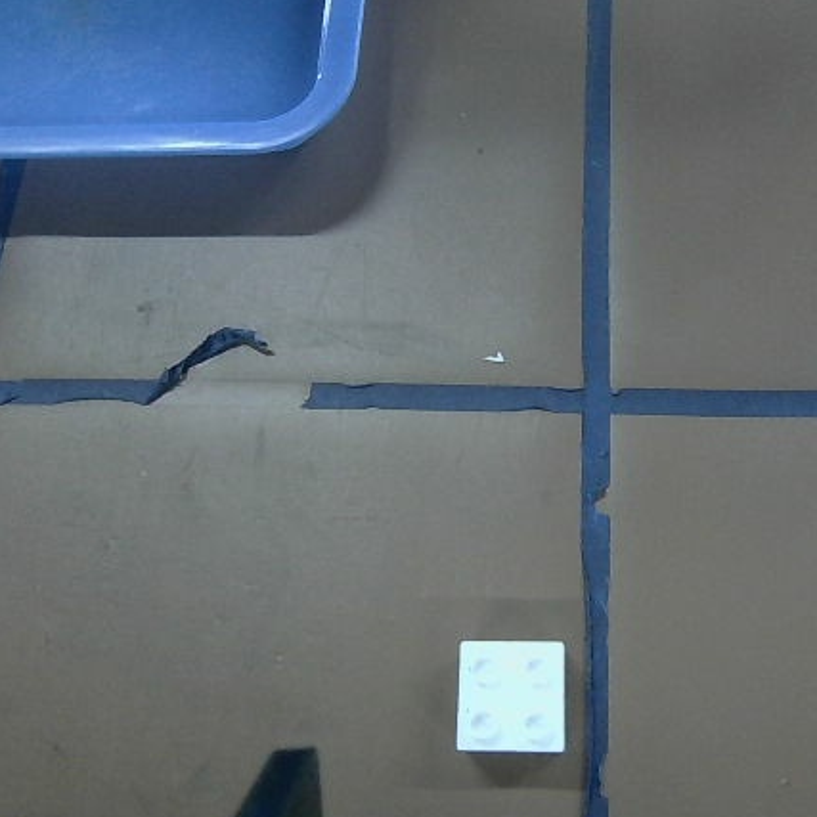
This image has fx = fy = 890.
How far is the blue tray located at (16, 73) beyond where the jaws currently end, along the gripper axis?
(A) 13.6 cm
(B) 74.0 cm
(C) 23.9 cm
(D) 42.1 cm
C
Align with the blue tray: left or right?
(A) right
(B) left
B
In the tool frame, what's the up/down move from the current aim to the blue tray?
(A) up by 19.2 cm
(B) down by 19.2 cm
A
